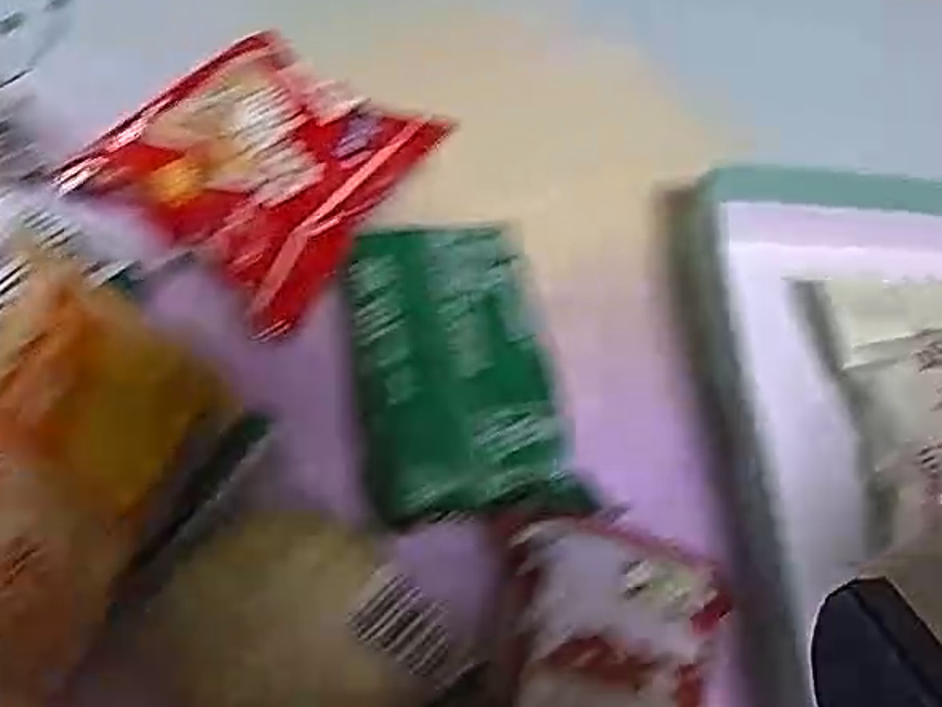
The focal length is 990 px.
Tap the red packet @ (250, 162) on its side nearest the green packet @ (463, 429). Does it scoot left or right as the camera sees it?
Left.
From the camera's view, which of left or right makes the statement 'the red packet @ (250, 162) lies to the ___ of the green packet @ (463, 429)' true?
Left.
